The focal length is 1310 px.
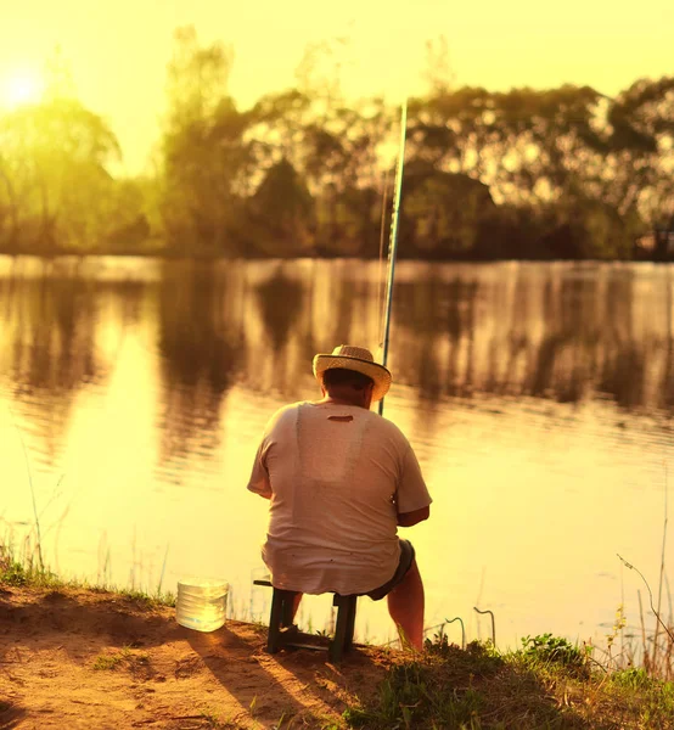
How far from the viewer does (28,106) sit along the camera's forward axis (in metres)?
63.6

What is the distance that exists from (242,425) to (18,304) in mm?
19829

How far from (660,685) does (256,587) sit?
3500mm

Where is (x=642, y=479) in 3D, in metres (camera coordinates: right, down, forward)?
(3.05, 1.15, 13.09)

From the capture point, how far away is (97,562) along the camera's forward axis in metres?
8.12

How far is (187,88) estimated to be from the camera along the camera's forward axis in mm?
77750

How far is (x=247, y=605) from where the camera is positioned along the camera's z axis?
23.6 ft

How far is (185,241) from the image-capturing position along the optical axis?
77.2 meters

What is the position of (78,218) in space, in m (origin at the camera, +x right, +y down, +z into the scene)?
(-12.91, -7.32, 65.56)

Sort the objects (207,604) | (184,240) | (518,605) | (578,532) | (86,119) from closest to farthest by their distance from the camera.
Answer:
(207,604)
(518,605)
(578,532)
(86,119)
(184,240)

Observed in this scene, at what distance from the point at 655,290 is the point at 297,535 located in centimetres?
5074

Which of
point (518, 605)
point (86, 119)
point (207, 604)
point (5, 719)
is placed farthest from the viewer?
point (86, 119)

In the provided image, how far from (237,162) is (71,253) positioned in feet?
45.4

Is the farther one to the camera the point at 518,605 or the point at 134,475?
the point at 134,475

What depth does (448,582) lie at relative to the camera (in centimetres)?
848

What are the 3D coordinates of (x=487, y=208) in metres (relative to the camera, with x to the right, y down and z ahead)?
(9.13, -9.50, 79.81)

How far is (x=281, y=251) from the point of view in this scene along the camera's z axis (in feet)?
260

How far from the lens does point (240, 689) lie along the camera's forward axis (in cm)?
435

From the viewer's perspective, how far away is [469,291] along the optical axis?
5025cm

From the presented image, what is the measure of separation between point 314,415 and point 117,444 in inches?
381

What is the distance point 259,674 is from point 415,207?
74713mm

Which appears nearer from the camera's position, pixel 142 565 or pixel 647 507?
pixel 142 565

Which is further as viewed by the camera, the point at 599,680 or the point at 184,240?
the point at 184,240
